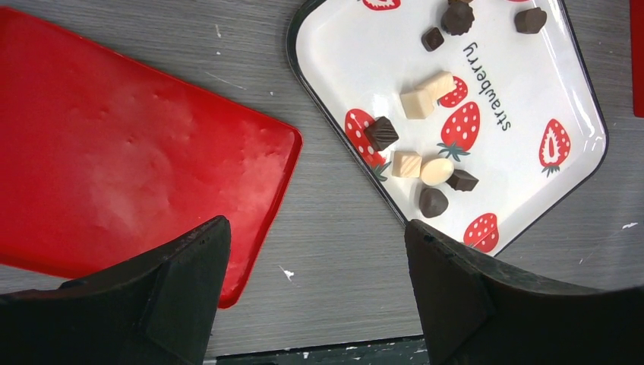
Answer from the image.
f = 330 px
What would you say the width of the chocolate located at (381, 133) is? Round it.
~3 cm.
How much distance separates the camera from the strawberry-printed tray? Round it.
~37 cm.
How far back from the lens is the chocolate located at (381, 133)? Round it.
~32 cm.
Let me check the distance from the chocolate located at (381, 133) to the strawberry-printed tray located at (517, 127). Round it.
~18 cm.
